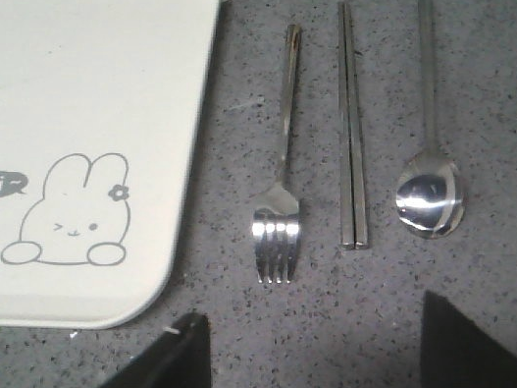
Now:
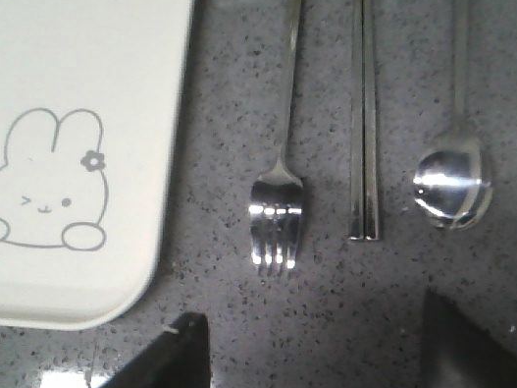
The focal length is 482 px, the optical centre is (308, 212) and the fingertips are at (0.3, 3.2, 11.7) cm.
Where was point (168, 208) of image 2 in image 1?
[181, 227]
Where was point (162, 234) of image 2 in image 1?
[175, 248]
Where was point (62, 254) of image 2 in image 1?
[86, 269]
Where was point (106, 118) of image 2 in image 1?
[132, 158]
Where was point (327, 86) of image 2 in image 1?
[319, 128]
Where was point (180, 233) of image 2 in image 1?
[191, 249]
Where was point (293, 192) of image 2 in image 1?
[291, 207]
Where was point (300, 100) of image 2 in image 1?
[296, 139]
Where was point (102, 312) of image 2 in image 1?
[118, 315]
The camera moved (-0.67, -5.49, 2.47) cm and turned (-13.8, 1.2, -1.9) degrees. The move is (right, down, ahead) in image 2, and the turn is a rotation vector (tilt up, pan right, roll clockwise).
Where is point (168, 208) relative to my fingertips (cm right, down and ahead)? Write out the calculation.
In image 1: (181, 227)
Lens distortion: small
Corrected for the turn = (181, 227) rotated by (13.8, -1.2, 1.9) degrees = (169, 105)
Shift in y = 105 - 208 = -103 px
Pixels from centre = 105 - 212 = -107 px
Depth = (focal length * move down - pixels from centre * move ahead) / shift = (482 * (-5.49) - (-107) * 2.47) / (-103) = (-2646.18 - (-264.29)) / (-103) = -2381.89 / (-103) = 23.1 cm
Right of the camera = (x - centre x) * depth / focal length = (168 - 308) * 23.1 / 482 = -6.7 cm
Down from the camera = (y - centre y) * depth / focal length = (208 - 212) * 23.1 / 482 = -0.2 cm
Offset = (right, down, depth) - fingertips = (-6.7, -0.2, 23.1) - (0.3, 3.2, 11.7) = (-7.0, -3.4, 11.4) cm
Between the fingers? no
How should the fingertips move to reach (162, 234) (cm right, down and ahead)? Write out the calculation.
In image 1: (175, 248)
Lens distortion: small
Corrected for the turn = (175, 248) rotated by (13.8, -1.2, 1.9) degrees = (163, 126)
Shift in y = 126 - 234 = -108 px
Pixels from centre = 126 - 212 = -86 px
Depth = (focal length * move down - pixels from centre * move ahead) / shift = (482 * (-5.49) - (-86) * 2.47) / (-108) = (-2646.18 - (-212.42)) / (-108) = -2433.76 / (-108) = 22.5 cm
Right of the camera = (x - centre x) * depth / focal length = (162 - 308) * 22.5 / 482 = -6.8 cm
Down from the camera = (y - centre y) * depth / focal length = (234 - 212) * 22.5 / 482 = 1.0 cm
Offset = (right, down, depth) - fingertips = (-6.8, 1.0, 22.5) - (0.3, 3.2, 11.7) = (-7.1, -2.2, 10.8) cm
Between the fingers? no
